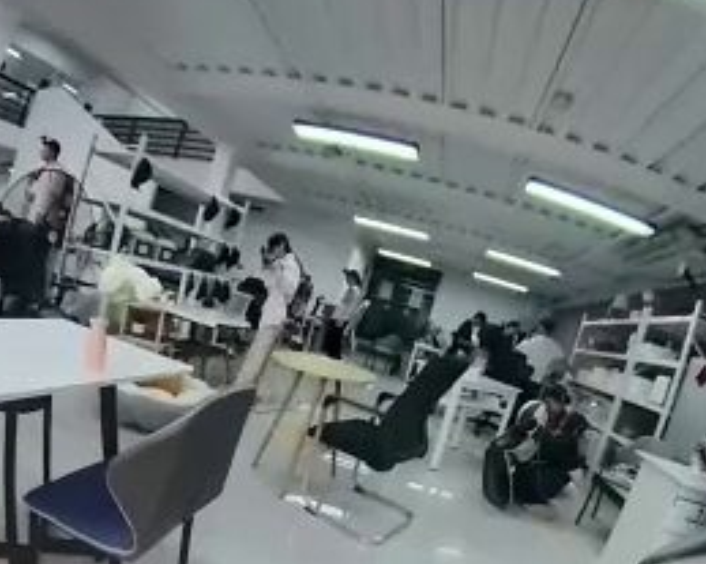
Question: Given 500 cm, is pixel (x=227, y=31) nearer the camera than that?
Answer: yes

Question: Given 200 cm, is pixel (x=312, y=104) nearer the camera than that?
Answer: no

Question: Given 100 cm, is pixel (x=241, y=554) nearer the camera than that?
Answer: no

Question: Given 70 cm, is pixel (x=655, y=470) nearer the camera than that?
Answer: no

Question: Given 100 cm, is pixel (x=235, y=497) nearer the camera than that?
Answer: no

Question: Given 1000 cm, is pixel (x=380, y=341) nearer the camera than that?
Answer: yes

